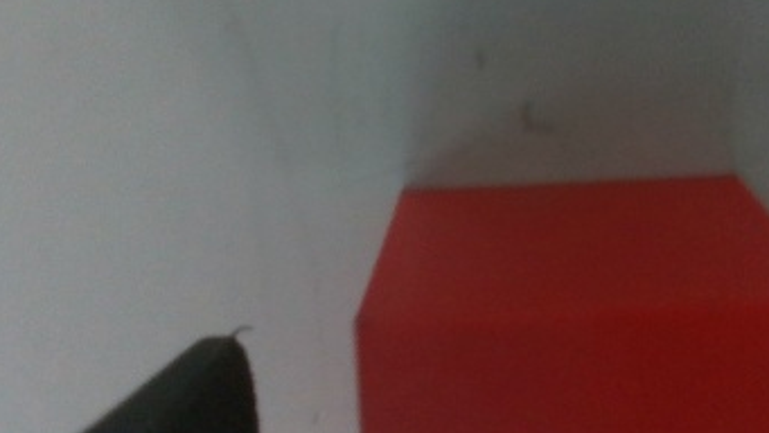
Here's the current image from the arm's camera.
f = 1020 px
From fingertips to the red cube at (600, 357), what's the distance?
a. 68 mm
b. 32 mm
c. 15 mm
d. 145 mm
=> c
